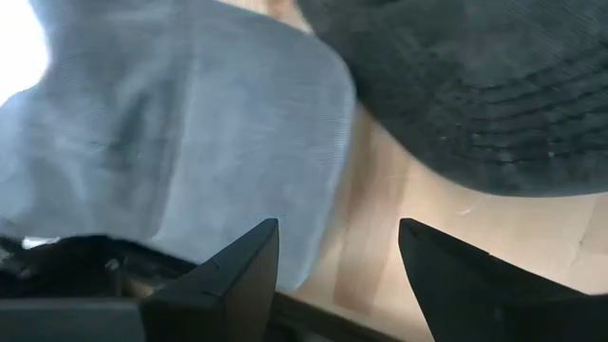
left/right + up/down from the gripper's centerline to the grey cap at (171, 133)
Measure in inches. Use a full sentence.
In its own frame, the gripper should go toward the grey cap at (171, 133) by 2.6in to the left and 1.1in up.

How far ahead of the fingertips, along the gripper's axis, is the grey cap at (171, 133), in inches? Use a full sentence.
The axial distance from the jaws to the grey cap at (171, 133) is 1.1in.

